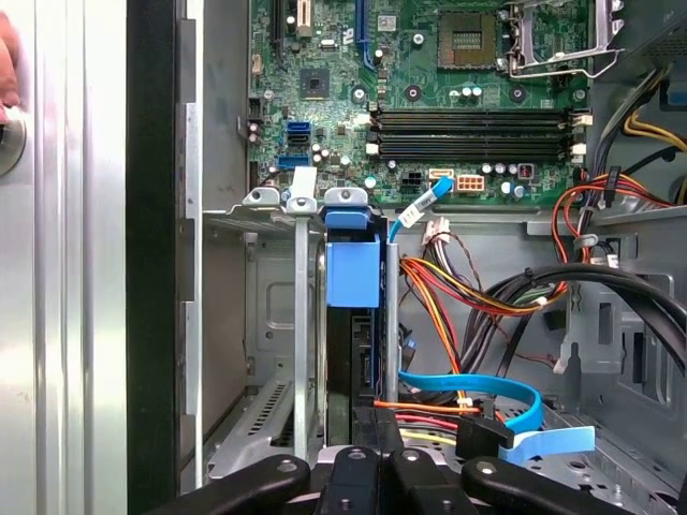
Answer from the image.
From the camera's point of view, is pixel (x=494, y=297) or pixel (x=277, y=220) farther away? pixel (x=494, y=297)
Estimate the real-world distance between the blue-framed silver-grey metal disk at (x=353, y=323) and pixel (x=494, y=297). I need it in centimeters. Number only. 11.5
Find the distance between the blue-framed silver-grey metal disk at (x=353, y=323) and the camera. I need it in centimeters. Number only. 17.8
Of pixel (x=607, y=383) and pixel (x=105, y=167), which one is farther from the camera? pixel (x=105, y=167)
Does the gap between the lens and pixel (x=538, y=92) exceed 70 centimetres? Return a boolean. false
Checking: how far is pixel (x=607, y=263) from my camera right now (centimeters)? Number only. 27.4
